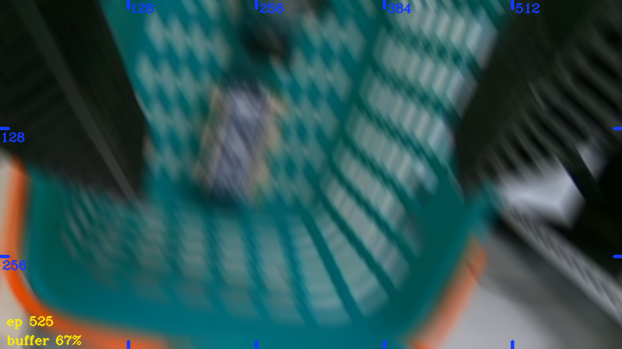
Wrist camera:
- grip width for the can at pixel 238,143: 50 mm
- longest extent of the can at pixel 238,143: 98 mm
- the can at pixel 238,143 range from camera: 465 mm
